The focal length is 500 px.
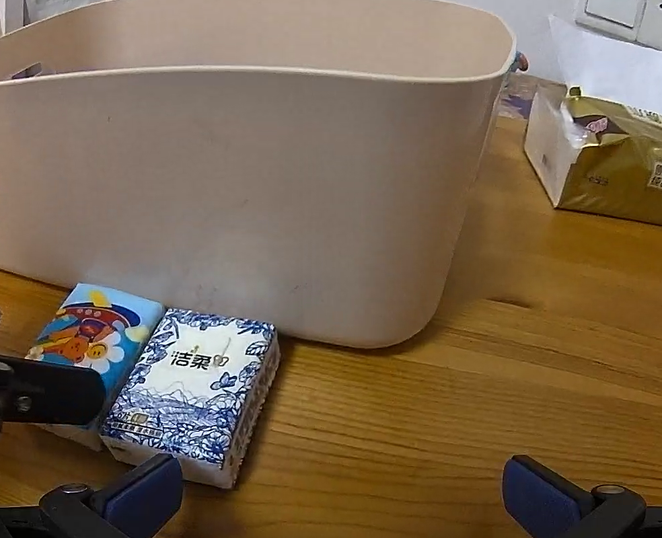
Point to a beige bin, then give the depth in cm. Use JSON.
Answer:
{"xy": [220, 173], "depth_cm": 15.1}

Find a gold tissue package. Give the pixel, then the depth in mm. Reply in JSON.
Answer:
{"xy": [623, 167], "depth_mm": 282}

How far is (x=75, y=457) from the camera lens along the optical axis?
16.3 centimetres

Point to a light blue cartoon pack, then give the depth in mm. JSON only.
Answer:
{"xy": [85, 335], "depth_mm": 183}

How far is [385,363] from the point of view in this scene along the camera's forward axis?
0.667ft

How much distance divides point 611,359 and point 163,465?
0.199 metres

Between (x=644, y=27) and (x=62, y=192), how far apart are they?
2.192ft

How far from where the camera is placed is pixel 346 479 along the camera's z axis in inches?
6.36

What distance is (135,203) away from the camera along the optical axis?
0.549 feet

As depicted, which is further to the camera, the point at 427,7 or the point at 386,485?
the point at 427,7

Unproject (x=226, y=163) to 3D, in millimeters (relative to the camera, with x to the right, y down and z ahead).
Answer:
(-32, -32, 149)

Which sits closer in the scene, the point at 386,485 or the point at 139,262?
the point at 386,485

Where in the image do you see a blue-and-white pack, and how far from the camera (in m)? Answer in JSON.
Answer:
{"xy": [200, 389], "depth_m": 0.164}

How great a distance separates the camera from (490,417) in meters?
0.183

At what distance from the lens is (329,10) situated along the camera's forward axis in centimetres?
29.5

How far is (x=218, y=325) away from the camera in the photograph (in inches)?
7.43

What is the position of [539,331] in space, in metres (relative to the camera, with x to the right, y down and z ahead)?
(0.098, 0.028, 0.221)

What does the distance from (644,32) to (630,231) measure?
0.408 meters

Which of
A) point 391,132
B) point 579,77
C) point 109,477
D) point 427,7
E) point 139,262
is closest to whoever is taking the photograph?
point 391,132

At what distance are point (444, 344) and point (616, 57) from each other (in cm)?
29.4

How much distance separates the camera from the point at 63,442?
0.548 feet
